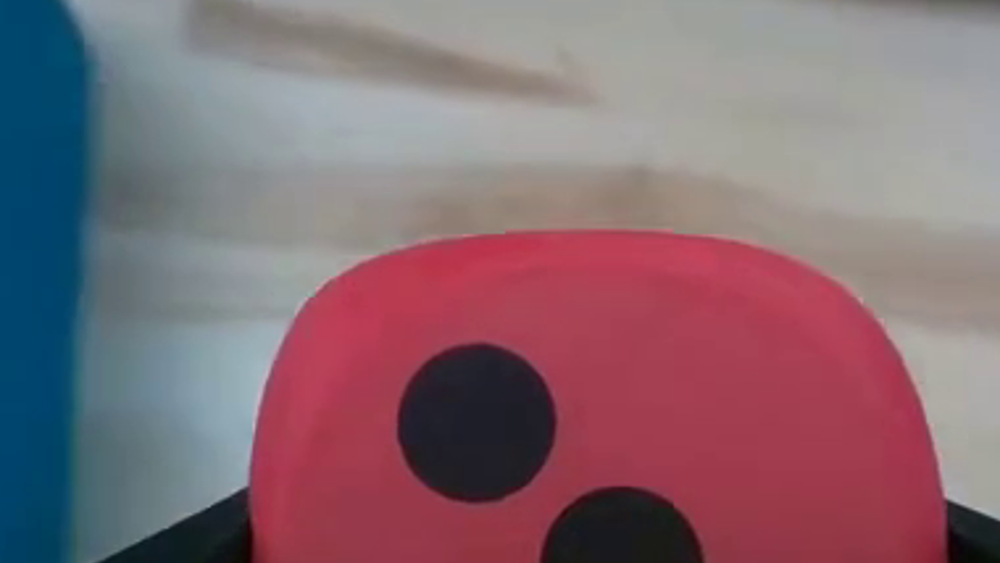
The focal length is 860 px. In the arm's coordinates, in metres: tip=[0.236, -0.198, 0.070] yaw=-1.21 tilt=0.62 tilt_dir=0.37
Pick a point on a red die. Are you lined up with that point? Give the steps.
Red die: at (601, 543)
Where the gripper would land if it went straight down: (588, 519)
Error right in the picture ≈ 0.000 m
Error up in the picture ≈ -0.004 m
Picture right, in the arm's axes = (cos(yaw), sin(yaw)) = (cos(-1.21), sin(-1.21)) = (0.353, -0.936)
Picture up, in the arm's axes = (-sin(yaw), cos(yaw)) = (0.936, 0.353)
Move = error right * picture right + error up * picture up = 0.000 * (0.353, -0.936) + (-0.004) * (0.936, 0.353) = (-0.004, -0.001) m
New position = tip + move = (0.236, -0.198) + (-0.004, -0.001) = (0.232, -0.199) m
Distance to move = sqrt((-0.004)^2 + (-0.001)^2) = 0.004 m
Lined up (within 0.02 m)? 0.004 < 0.02, so yes
